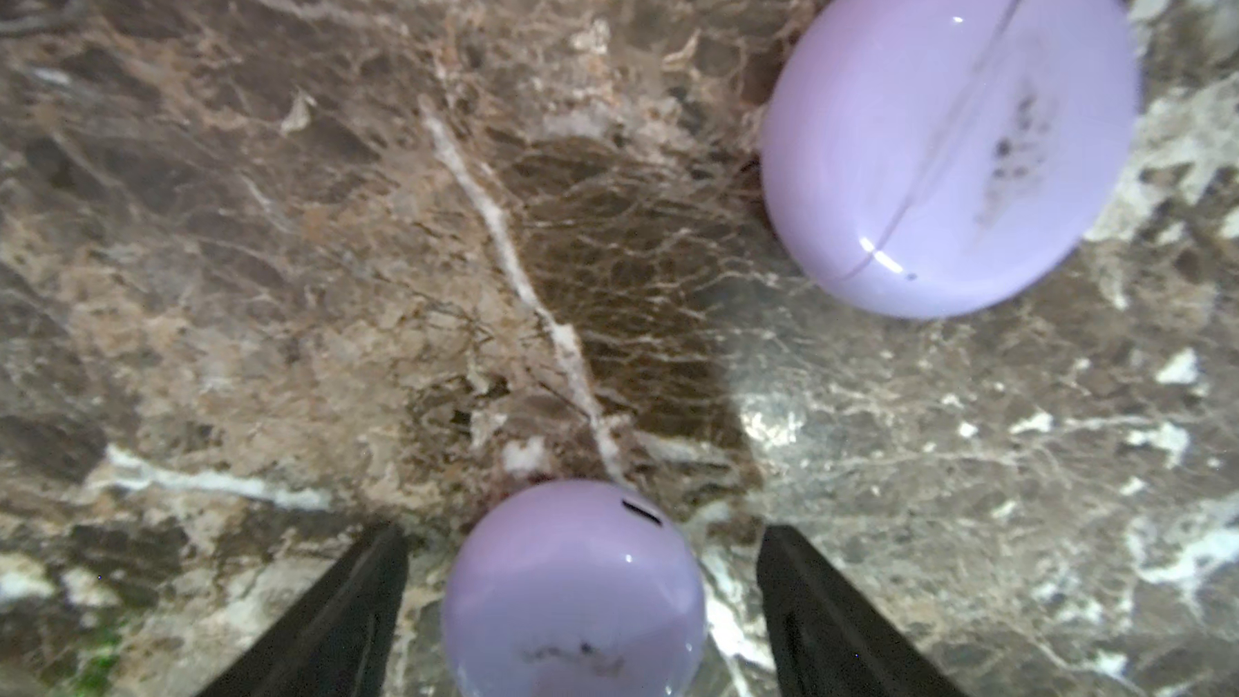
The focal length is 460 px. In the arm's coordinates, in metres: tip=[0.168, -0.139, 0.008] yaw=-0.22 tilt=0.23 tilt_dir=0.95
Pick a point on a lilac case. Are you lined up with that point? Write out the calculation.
Lilac case: at (570, 597)
Where the gripper would land: (581, 549)
Error right in the image: about -0.003 m
Error up in the image: about 0.006 m, ignoring height (the point only appears below the landing spot because of the viewpoint)
Image right, in the arm's axes = (cos(yaw), sin(yaw)) = (cos(-0.22), sin(-0.22)) = (0.976, -0.218)
Image up, in the arm's axes = (-sin(yaw), cos(yaw)) = (0.218, 0.976)
Move = error right * image right + error up * image up = -0.003 * (0.976, -0.218) + 0.006 * (0.218, 0.976) = (-0.002, 0.007) m
New position = tip + move = (0.168, -0.139) + (-0.002, 0.007) = (0.166, -0.132) m
Length of the move = sqrt((-0.002)^2 + 0.007^2) = 0.007 m
Lined up (within 0.02 m)? 0.007 < 0.02, so yes
